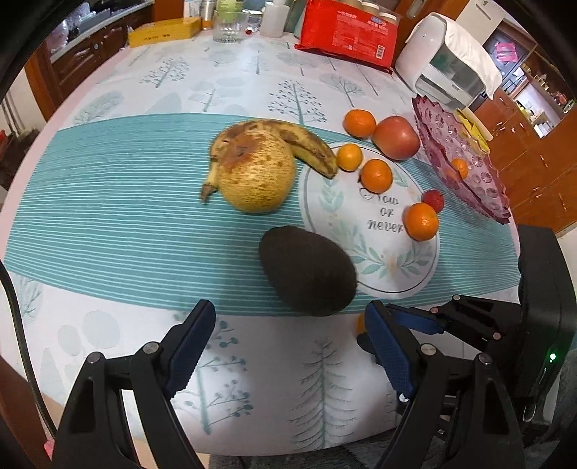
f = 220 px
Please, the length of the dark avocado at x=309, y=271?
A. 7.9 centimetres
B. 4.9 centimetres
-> A
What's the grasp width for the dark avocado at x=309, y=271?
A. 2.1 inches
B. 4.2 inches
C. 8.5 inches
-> A
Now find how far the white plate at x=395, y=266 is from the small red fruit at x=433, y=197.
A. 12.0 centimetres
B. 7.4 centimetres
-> A
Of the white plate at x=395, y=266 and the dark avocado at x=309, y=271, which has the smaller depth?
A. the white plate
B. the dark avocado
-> B
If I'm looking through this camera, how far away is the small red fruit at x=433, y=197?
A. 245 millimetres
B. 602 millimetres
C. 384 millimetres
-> A
